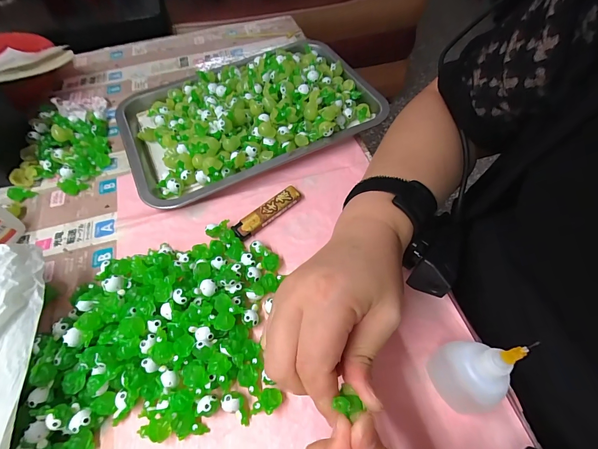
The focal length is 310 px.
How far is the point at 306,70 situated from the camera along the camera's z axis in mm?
395

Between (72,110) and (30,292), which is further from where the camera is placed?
(72,110)

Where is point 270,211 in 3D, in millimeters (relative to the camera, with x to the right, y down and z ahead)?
(-29, -13, 326)

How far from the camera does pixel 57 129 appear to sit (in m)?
0.374

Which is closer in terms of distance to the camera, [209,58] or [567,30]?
[567,30]

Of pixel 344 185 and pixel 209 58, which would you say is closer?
pixel 344 185

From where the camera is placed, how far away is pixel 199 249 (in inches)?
11.88

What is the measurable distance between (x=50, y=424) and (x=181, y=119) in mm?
326

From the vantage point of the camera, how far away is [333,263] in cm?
18.8

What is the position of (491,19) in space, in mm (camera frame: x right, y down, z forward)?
(959, -1025, 1570)

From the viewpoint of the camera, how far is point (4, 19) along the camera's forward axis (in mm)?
916

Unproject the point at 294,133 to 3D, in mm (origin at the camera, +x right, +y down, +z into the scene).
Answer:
(-6, -106, 367)

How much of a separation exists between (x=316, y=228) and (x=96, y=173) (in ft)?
0.886

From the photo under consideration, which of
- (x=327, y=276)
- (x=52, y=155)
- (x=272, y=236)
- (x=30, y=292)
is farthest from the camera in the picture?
(x=52, y=155)

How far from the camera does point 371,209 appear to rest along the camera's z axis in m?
0.247

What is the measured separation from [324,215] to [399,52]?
104.3 cm

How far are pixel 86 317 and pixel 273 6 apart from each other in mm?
920

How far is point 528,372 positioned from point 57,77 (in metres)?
0.660

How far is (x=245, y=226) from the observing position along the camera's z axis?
1.036 ft

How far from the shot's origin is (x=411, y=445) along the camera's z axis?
0.724 ft

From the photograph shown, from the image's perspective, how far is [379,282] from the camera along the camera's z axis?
0.189 m

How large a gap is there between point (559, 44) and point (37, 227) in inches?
19.34

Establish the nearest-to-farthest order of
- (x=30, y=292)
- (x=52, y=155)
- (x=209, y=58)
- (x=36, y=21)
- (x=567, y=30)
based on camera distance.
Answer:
(x=567, y=30), (x=30, y=292), (x=52, y=155), (x=209, y=58), (x=36, y=21)
